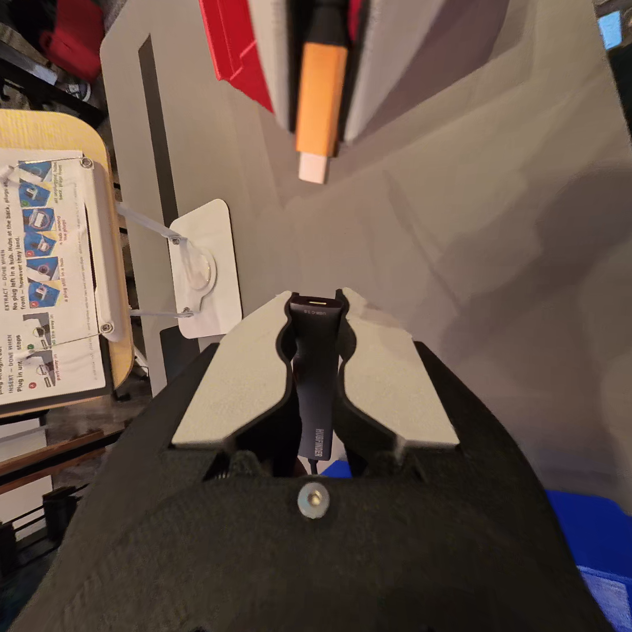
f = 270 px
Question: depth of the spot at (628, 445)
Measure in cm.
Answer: 22.1

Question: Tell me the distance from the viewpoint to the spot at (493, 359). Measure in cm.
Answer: 26.5

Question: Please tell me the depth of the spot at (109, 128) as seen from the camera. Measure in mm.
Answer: 1968

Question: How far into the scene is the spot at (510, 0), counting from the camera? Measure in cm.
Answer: 24.6

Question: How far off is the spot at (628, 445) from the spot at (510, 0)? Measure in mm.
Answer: 409

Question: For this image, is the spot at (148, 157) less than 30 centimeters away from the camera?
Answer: No

